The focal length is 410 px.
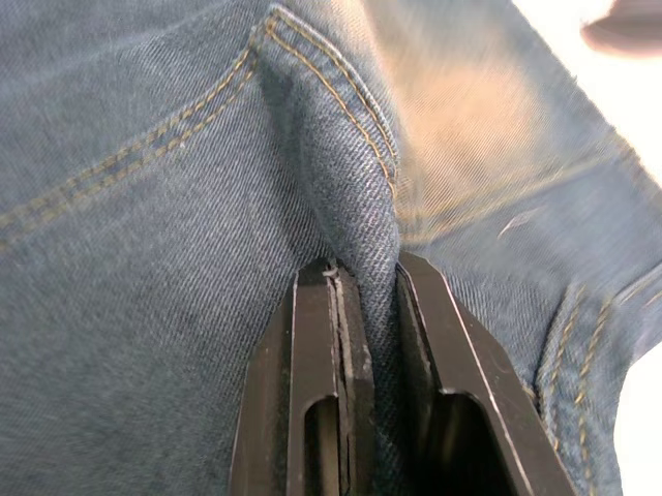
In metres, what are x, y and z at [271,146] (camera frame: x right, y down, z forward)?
(-0.015, -0.025, 0.102)

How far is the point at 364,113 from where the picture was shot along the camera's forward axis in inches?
3.61

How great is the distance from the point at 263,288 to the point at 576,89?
5.50 inches

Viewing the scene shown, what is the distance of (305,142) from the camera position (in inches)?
3.62

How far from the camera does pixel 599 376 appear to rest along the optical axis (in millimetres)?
90

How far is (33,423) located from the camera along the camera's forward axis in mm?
73

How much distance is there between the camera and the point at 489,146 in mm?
133

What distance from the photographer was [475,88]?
14.5 cm

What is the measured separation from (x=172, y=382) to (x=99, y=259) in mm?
30

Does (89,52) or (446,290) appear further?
(89,52)

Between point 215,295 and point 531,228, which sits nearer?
point 215,295

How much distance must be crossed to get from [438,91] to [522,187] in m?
0.043

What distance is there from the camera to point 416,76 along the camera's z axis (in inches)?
5.36

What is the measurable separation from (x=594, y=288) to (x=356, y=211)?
2.83 inches

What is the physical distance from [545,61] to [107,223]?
6.40 inches

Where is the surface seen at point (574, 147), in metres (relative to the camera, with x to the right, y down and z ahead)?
(0.083, -0.033, 0.137)

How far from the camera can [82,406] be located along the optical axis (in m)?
0.076

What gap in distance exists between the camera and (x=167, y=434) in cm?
7.8

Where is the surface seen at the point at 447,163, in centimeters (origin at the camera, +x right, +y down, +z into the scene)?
(3.6, -2.4, 12.3)

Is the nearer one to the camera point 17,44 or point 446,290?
point 446,290

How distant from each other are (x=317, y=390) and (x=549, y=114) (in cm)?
14.0
